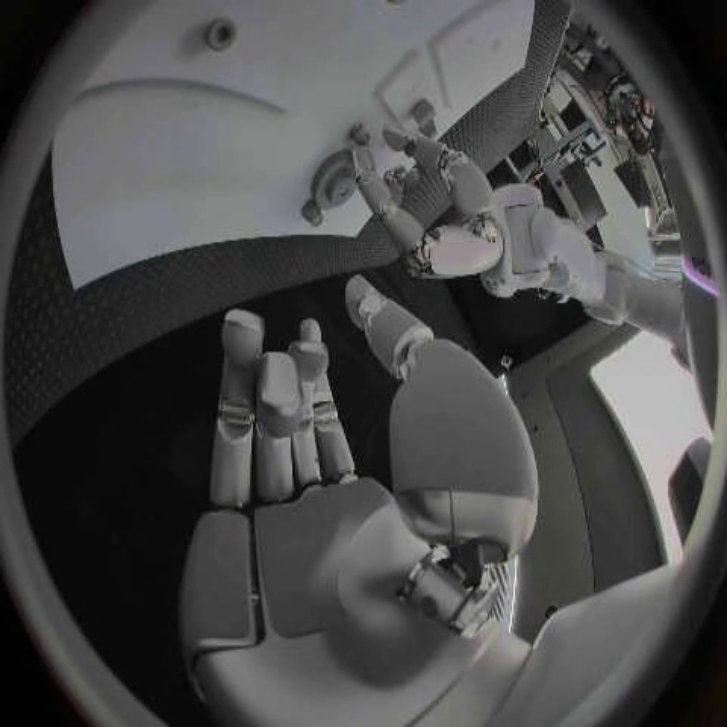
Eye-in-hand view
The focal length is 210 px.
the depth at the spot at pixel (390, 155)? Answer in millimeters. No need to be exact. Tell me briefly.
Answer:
Roughly 213 mm.
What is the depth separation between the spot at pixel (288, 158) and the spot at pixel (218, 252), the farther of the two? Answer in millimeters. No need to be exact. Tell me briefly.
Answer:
About 32 mm.
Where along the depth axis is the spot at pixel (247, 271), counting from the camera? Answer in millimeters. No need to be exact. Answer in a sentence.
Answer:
That's 229 mm.
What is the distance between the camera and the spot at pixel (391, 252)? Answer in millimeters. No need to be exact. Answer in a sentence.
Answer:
The camera is 681 mm from the spot at pixel (391, 252).
